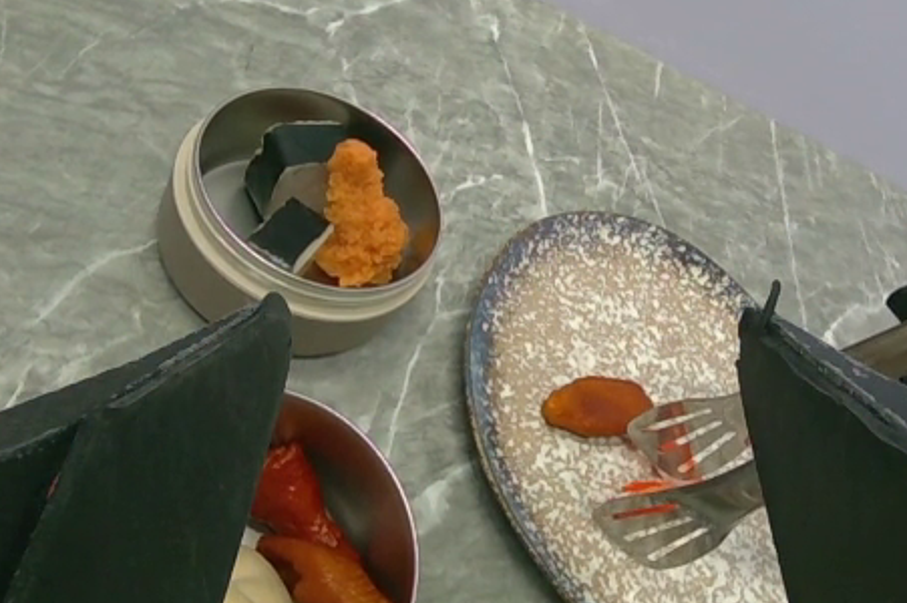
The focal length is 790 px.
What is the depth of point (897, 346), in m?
0.267
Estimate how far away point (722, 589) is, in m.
0.388
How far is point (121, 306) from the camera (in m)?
0.309
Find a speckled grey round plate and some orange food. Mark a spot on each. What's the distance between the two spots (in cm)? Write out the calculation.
Speckled grey round plate: pixel (592, 292), depth ≈ 46.4 cm
Orange food: pixel (592, 405), depth ≈ 39.0 cm
Difference in the image plane ≈ 5.0 cm
Depth difference = 46.4 − 39.0 = 7.4 cm
Distance = √(difference in the image plane² + depth difference²) = √(5.0² + 7.4²) = 8.9 cm
